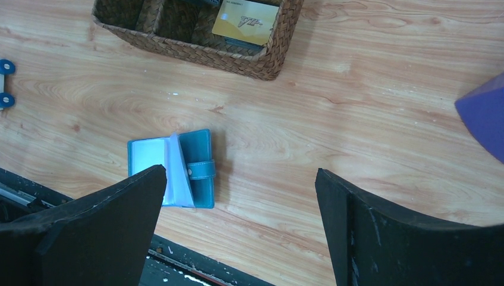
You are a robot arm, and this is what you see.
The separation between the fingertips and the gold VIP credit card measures 0.26 m.
